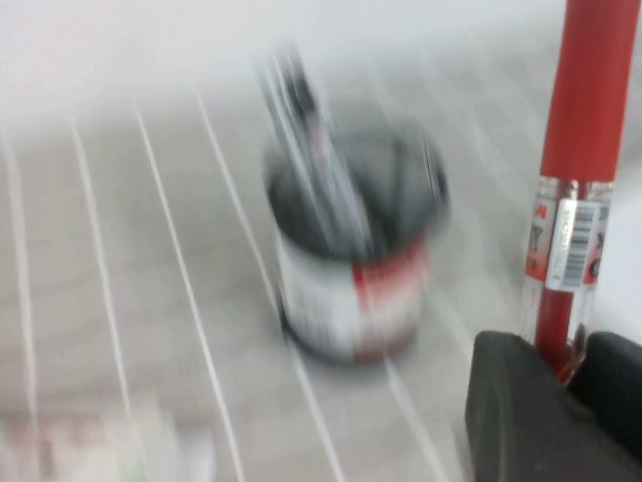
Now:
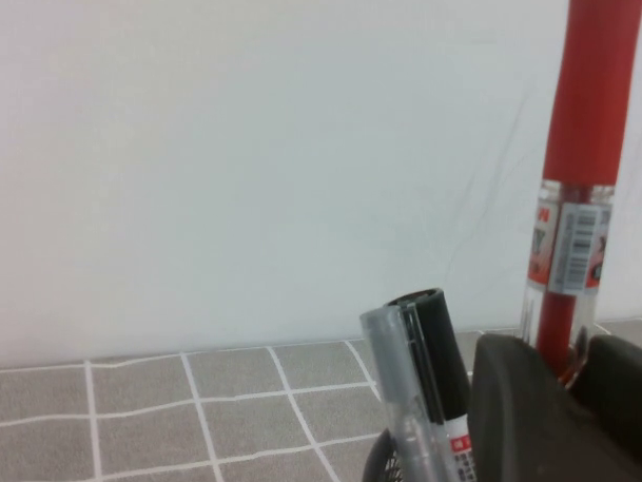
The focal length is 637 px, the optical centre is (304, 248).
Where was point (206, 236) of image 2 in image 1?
[208, 48]
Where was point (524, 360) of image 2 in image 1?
on the gripper
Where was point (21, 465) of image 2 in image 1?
[120, 206]
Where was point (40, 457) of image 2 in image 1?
[130, 201]
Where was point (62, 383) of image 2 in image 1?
[134, 157]
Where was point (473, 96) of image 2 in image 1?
out of view
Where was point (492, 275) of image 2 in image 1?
[435, 47]
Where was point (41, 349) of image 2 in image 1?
[116, 136]
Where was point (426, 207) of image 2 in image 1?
[371, 3]
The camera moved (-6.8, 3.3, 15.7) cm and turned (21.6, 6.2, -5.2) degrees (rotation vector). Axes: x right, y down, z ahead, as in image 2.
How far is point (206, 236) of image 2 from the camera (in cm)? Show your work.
Match in image 1: (208, 48)
Lens distortion: small
Corrected for the turn = (208, 48) rotated by (-21.6, -6.2, 5.2) degrees = (149, 282)
Disparity in x = 149 - 206 = -57 px
Pixels from centre = 149 - 304 = -155 px
Depth = (focal length · move right - pixels from centre · move ahead) / disparity = (637 · (-6.8) - (-155) · 15.7) / (-57) = (-4331.6 - (-2433.5)) / (-57) = -1898.1 / (-57) = 33.3 cm
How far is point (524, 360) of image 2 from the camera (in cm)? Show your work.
Match in image 1: it moves with the camera, so can't triangulate
Estimated depth ≈ 9.9 cm
